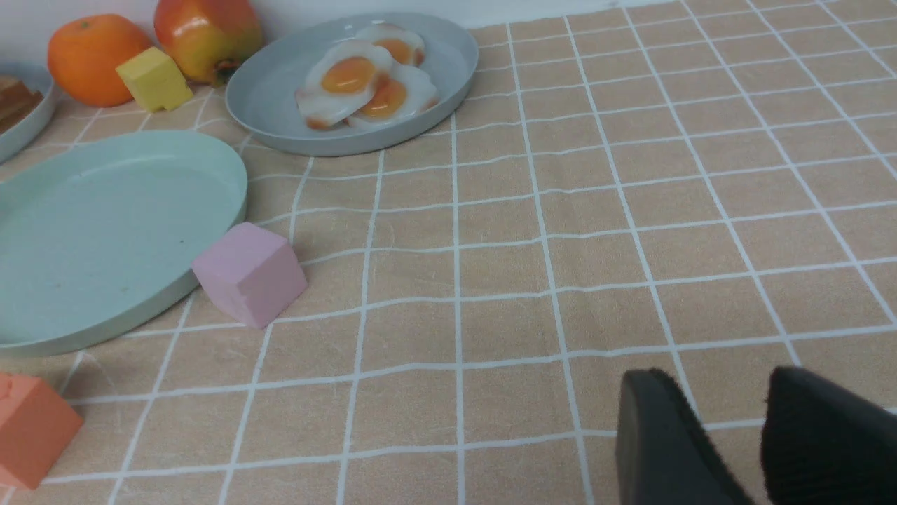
Suppose the image is cut down the middle and the two halves trade places. Would the yellow cube near (151, 74) then sit in the left-hand half?
[A] no
[B] yes
[A] no
From the viewpoint of someone looking back toward the camera, is the yellow cube near (151, 74) on their right or left?
[A] left
[B] right
[B] right
